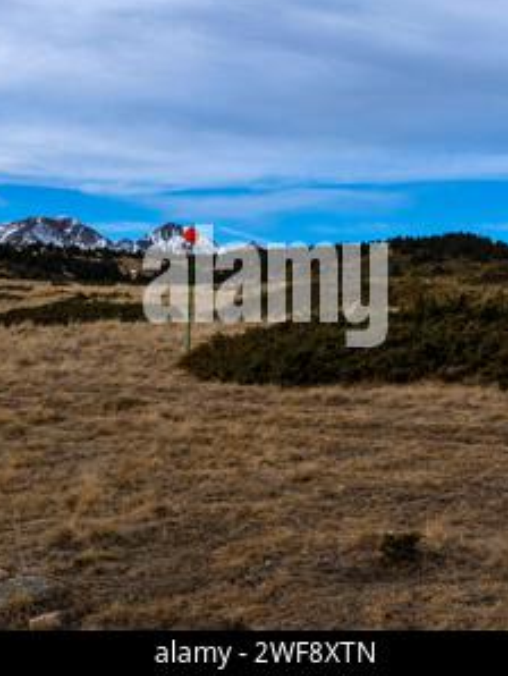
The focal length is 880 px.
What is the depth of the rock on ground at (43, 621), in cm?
638.7
